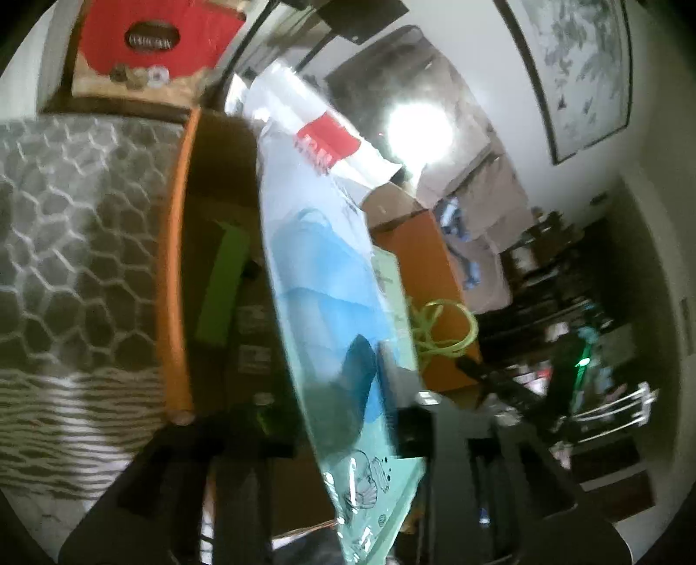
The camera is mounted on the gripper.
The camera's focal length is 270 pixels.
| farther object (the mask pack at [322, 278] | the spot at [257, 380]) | spot at [257, 380] |
